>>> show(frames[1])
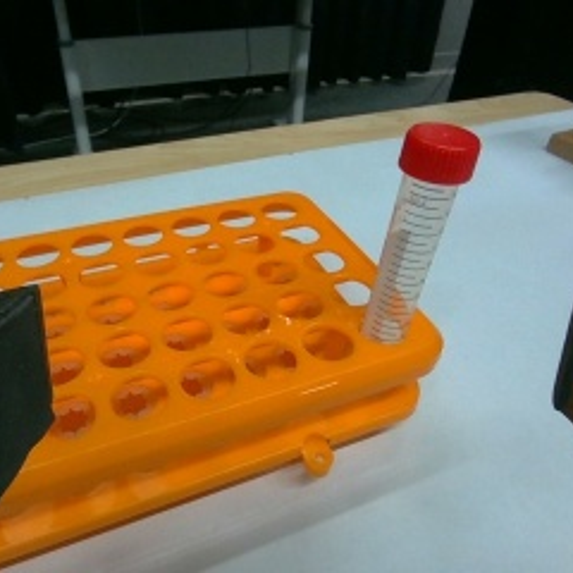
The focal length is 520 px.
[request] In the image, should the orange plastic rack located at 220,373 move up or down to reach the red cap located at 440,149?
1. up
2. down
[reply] 1
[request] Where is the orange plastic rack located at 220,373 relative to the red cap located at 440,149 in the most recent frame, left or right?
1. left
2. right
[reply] 1
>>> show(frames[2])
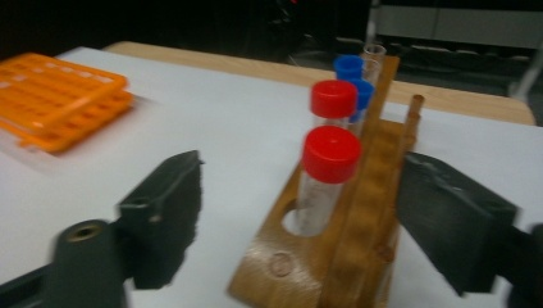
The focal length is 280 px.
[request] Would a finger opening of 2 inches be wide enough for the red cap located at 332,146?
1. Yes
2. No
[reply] 1
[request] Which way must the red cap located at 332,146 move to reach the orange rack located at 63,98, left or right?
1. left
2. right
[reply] 1
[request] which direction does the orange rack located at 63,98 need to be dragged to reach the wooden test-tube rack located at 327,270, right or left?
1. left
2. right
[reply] 2
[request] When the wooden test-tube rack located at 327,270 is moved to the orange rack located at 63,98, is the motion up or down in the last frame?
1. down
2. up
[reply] 2
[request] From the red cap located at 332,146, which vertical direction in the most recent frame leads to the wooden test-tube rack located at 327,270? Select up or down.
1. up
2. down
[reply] 2
